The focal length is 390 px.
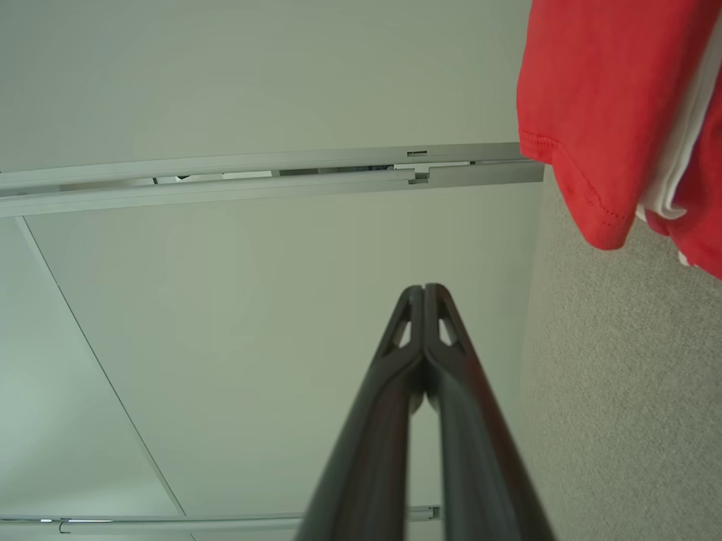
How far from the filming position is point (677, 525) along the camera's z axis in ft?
0.551

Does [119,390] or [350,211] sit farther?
[119,390]

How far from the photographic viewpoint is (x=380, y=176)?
642 mm

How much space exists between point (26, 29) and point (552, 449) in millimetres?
876

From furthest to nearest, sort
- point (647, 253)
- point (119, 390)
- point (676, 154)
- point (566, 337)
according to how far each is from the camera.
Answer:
point (119, 390) → point (566, 337) → point (647, 253) → point (676, 154)

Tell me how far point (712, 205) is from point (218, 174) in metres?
0.672

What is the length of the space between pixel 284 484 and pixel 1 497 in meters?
0.810

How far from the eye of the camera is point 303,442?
94.6 cm

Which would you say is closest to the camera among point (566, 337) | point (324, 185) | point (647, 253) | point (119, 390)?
point (647, 253)

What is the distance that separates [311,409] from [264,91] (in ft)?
2.127

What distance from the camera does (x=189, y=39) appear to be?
1.942 feet

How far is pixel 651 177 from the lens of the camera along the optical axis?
0.408 ft

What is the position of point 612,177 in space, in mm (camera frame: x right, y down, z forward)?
(91, -34, 131)

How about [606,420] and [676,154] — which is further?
[606,420]

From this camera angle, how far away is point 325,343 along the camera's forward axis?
803 millimetres

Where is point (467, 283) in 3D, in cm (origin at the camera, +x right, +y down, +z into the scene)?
(20.2, 2.4, 72.1)

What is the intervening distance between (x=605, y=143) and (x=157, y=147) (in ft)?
2.304

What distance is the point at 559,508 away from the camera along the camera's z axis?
311mm

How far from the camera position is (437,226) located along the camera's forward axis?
67.6cm

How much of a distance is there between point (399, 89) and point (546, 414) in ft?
1.650

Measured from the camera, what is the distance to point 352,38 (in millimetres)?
572

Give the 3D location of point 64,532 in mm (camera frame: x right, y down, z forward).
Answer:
(-842, 748, 1183)

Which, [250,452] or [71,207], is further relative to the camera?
[250,452]
